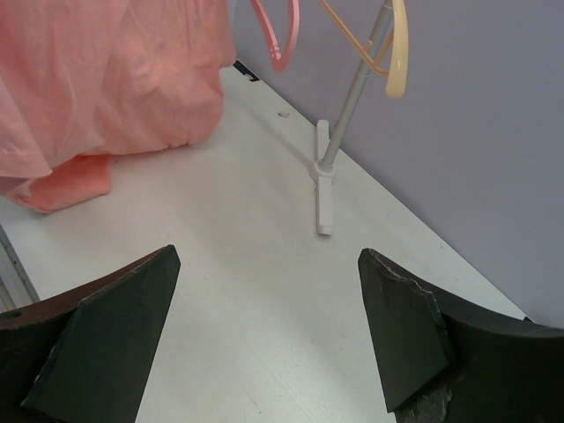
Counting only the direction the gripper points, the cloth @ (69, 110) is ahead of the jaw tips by 12.1 in.
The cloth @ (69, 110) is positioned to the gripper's left.
